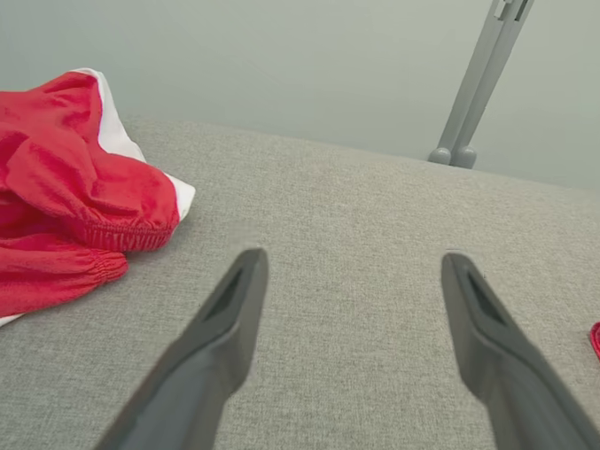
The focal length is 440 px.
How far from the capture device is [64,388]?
0.21 metres

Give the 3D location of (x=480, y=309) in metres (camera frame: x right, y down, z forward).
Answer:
(0.036, 0.017, 0.082)

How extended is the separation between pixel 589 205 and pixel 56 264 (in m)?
0.49

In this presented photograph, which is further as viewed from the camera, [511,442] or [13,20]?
[13,20]

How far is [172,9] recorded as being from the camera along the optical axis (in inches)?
24.89

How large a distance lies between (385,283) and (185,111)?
54.7 centimetres

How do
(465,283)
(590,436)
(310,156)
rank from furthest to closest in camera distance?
(310,156) > (465,283) > (590,436)

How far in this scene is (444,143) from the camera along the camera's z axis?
0.76 meters

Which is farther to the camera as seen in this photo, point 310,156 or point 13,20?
point 13,20

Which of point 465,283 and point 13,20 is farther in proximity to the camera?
point 13,20

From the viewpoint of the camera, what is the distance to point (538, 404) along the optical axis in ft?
0.21

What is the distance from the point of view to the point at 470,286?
88mm

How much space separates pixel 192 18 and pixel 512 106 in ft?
1.76

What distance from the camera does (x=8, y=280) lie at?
232 millimetres

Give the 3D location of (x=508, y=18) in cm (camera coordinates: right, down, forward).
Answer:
(31.7, -31.8, 64.3)

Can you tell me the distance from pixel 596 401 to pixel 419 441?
0.12 m

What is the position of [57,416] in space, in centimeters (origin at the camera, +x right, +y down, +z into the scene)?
(-11.0, 8.7, 19.9)

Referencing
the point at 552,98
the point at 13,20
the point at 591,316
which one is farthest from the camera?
the point at 552,98

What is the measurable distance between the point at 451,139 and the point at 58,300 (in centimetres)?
68.3

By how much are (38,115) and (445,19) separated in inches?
21.97

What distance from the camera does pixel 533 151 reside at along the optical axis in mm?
784

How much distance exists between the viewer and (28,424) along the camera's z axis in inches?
7.67

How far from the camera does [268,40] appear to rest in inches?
25.84
